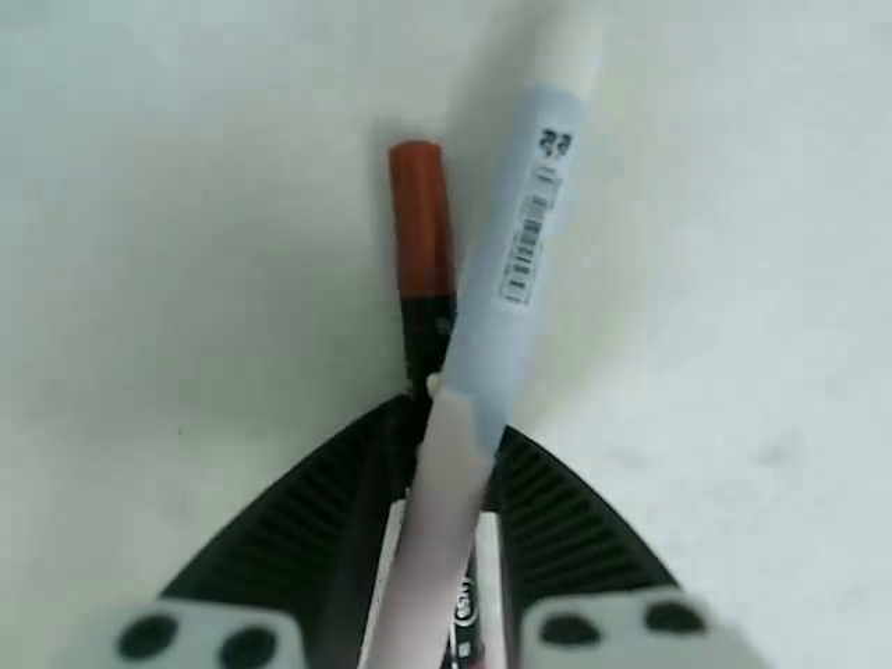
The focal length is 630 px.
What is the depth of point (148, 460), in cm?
12.2
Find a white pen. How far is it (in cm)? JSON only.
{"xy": [499, 293], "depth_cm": 10.7}
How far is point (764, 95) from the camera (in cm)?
11.4
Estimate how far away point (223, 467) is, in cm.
12.3
